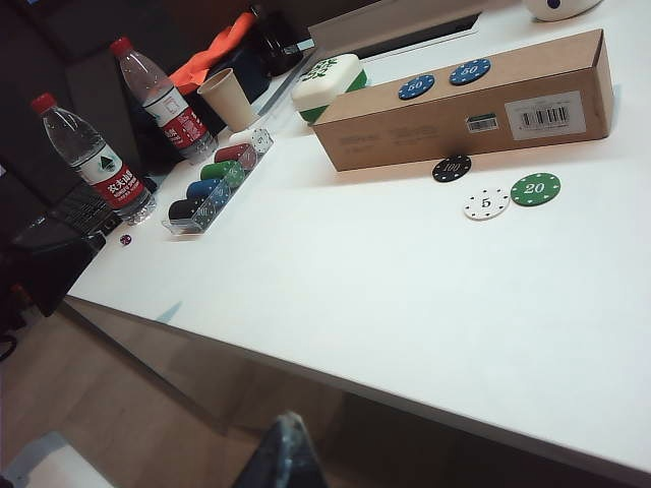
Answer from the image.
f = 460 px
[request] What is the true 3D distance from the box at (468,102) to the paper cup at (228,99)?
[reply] I'd say 20.3 inches.
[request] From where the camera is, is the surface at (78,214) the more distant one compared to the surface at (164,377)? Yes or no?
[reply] No.
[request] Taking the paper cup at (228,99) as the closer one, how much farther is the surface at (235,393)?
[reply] 18.7 inches.
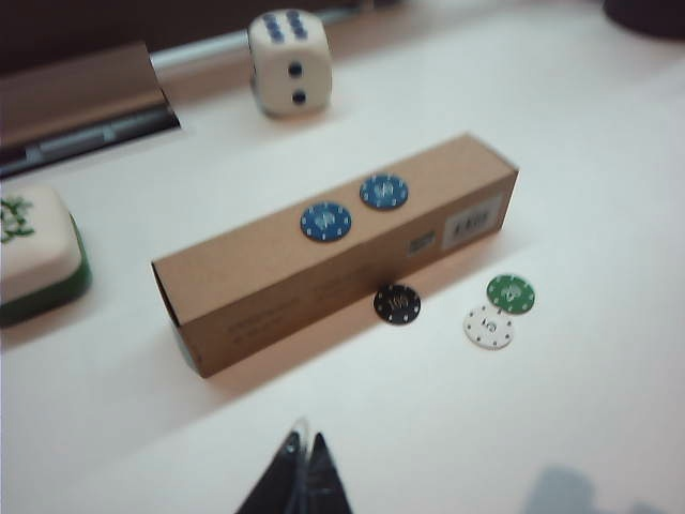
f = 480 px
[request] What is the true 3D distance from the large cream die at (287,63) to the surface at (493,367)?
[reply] I'd say 14.5 inches.
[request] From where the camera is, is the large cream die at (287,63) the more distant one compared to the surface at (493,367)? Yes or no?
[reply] Yes.
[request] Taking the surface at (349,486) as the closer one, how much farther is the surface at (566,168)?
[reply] 7.6 inches.
